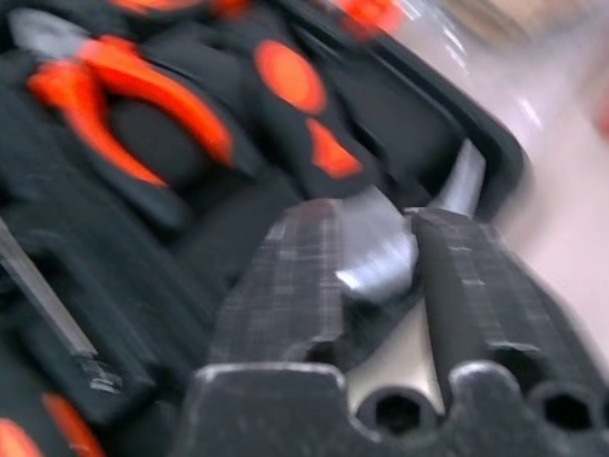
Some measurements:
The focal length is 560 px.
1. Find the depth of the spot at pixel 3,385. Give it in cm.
Around 17.1 centimeters.
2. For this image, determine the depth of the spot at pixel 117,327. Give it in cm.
Looks like 18.1 centimeters.
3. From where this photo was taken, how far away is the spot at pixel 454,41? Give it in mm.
273 millimeters or so.
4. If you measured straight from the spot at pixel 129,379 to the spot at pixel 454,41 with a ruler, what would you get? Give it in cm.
Just about 21.3 centimeters.
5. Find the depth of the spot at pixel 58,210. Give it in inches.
It's roughly 7.8 inches from the lens.
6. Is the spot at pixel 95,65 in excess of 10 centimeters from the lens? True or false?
True
